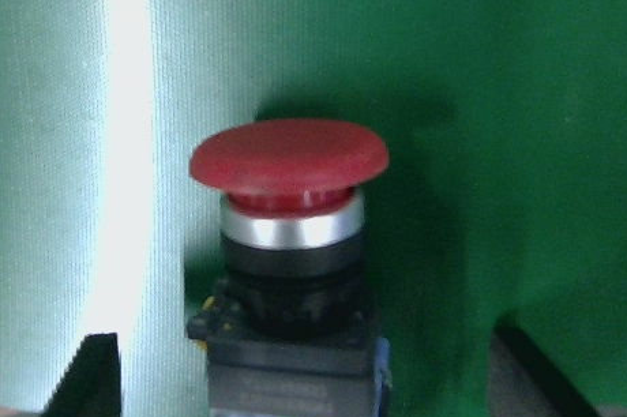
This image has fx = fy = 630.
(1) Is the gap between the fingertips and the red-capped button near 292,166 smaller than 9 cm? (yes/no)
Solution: yes
